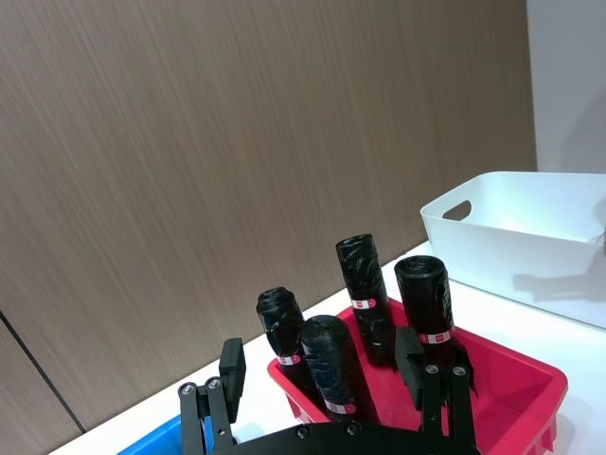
Question: Compared with point (x=1, y=205), is point (x=568, y=136) closer to the camera?
(A) Yes (B) No
Answer: (B) No

Question: What's the distance from my viewpoint to point (x=215, y=191)?
(A) 247mm (B) 113mm (C) 540mm
Answer: (C) 540mm

Question: How far away from the viewer does point (x=478, y=206) sit?
(A) 1439mm (B) 6792mm (C) 662mm (D) 3126mm
Answer: (C) 662mm

